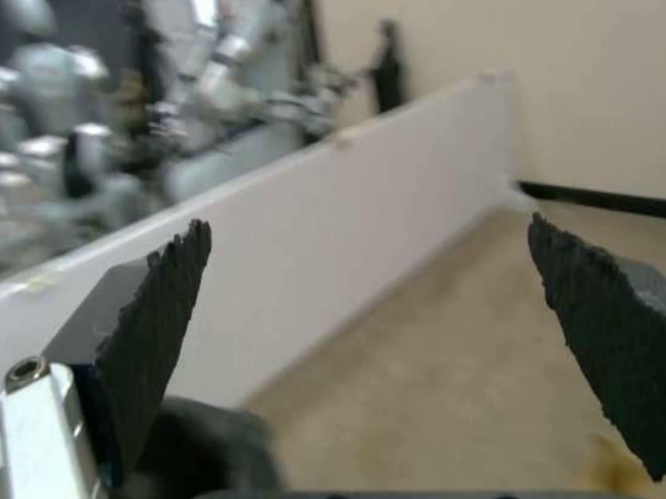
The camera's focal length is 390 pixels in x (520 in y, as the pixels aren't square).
the surface at x=413, y=196 depth from viewpoint = 1.3 m
direct distance the surface at x=413, y=196–the surface at x=241, y=113 = 0.6 m
depth at the surface at x=341, y=301 = 1.2 m
distance from camera to the surface at x=486, y=213 = 1.6 m
depth at the surface at x=479, y=2 = 1.5 m
range the surface at x=445, y=253 to the surface at x=403, y=435 = 0.7 m
the surface at x=241, y=113 z distance from camera = 1.4 m
